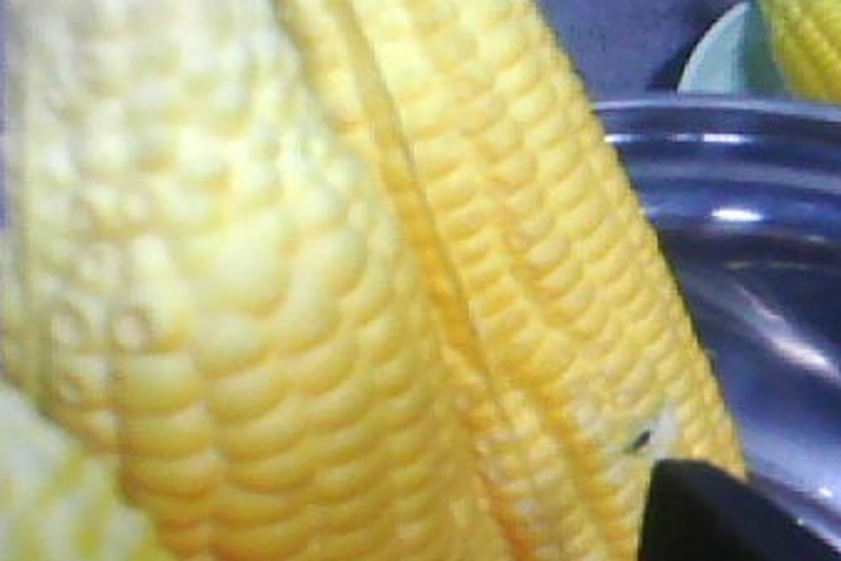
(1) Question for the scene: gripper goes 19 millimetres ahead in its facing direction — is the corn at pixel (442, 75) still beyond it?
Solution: Yes
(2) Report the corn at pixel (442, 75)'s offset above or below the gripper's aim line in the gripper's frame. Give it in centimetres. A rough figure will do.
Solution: Up: 4 centimetres
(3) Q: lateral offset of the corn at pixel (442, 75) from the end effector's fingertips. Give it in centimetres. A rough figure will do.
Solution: Right: 2 centimetres
